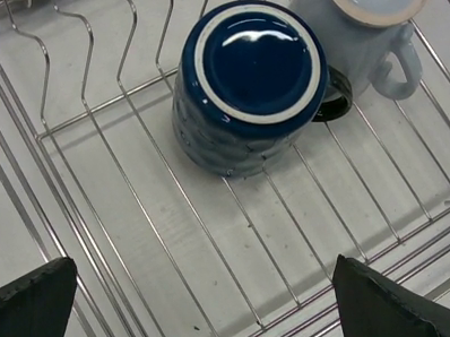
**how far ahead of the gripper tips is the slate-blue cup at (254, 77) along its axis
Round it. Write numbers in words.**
thirteen centimetres

